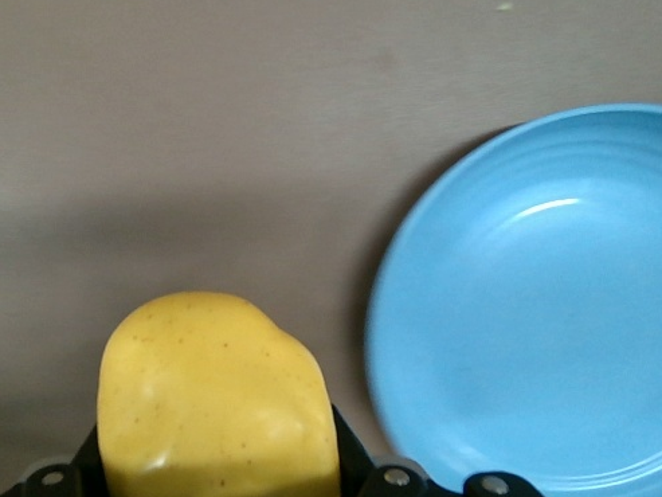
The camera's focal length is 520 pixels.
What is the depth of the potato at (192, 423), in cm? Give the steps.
True span ≈ 5.5 cm
Opposite edges: (98, 423), (332, 423)
Span in the image = 332 - 98 = 234 px
Distance from the camera = focal length · true span / span in the image = 520 · 5.5 / 234 = 12.2 cm
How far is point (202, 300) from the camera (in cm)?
13.4
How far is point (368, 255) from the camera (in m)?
0.239
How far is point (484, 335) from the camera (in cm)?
23.1
